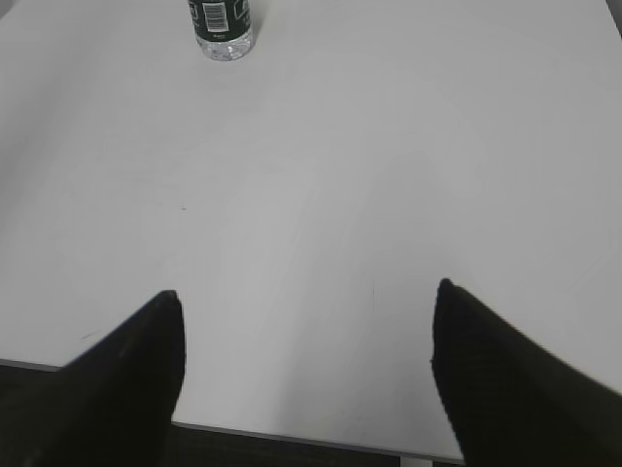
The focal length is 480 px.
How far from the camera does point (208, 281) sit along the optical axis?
37.2cm

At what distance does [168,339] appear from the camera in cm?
10.6

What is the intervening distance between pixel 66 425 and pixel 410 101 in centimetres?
46.2

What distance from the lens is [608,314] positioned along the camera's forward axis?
358 mm

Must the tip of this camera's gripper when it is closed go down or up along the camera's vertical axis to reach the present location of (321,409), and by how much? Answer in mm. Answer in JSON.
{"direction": "down", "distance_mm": 104}

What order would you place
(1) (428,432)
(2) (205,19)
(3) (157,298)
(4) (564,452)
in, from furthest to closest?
(2) (205,19) → (1) (428,432) → (3) (157,298) → (4) (564,452)

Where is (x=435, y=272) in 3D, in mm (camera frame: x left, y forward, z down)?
(-97, 377, 45)

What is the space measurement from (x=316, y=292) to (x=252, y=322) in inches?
2.10

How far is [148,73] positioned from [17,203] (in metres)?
0.186

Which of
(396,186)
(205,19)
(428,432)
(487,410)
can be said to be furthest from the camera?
(205,19)

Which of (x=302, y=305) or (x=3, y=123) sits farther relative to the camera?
(x=3, y=123)

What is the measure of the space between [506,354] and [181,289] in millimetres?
315

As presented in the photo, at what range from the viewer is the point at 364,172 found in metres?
0.432

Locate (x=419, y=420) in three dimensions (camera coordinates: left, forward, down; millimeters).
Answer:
(-70, 316, 135)

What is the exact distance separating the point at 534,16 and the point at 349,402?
19.44 inches

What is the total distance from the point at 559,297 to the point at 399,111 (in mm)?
224

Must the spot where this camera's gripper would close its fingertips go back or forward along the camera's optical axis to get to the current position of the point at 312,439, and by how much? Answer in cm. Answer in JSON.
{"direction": "forward", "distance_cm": 18.9}

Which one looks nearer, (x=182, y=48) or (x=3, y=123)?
(x=3, y=123)

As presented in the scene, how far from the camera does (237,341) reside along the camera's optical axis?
345 millimetres

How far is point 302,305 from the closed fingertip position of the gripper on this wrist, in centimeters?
24.4

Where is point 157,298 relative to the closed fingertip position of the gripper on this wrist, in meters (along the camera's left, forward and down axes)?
(0.035, -0.010, -0.006)

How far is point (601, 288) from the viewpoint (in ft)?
1.212

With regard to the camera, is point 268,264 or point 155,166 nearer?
point 268,264

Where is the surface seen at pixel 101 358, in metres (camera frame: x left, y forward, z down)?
(0.038, 0.086, 0.026)

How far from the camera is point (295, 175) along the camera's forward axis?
431 millimetres

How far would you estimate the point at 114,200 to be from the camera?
414 mm

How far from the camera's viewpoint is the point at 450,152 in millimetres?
447
